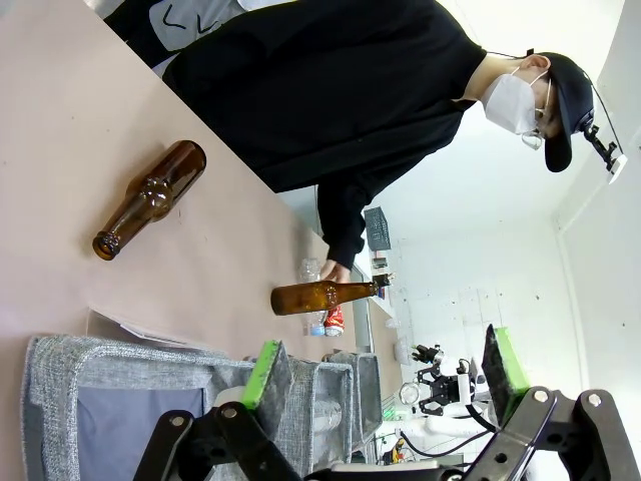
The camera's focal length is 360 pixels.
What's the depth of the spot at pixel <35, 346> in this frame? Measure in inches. 8.2 inches
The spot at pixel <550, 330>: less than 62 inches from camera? No
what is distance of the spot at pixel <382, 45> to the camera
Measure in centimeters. 54.7 centimeters
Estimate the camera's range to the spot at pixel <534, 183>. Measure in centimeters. 289.4 centimeters
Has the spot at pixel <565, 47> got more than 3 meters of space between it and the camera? No
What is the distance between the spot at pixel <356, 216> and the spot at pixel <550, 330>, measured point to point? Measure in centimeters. 317.8 centimeters
